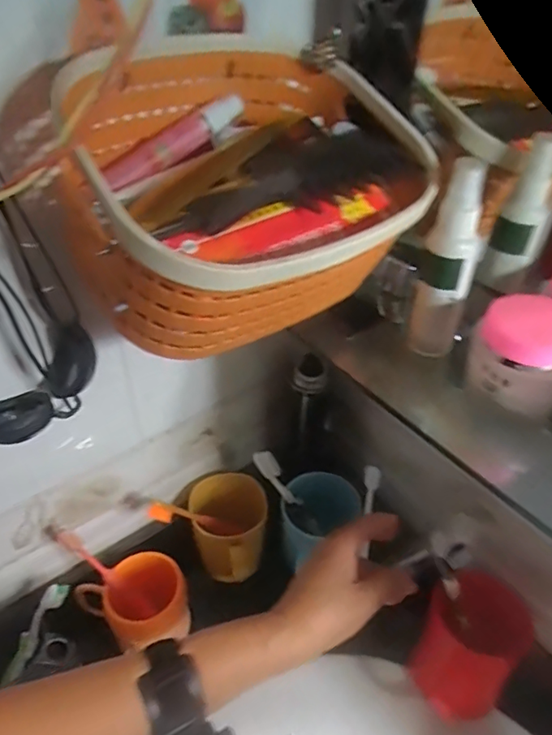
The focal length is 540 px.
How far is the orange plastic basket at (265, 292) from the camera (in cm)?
33.5
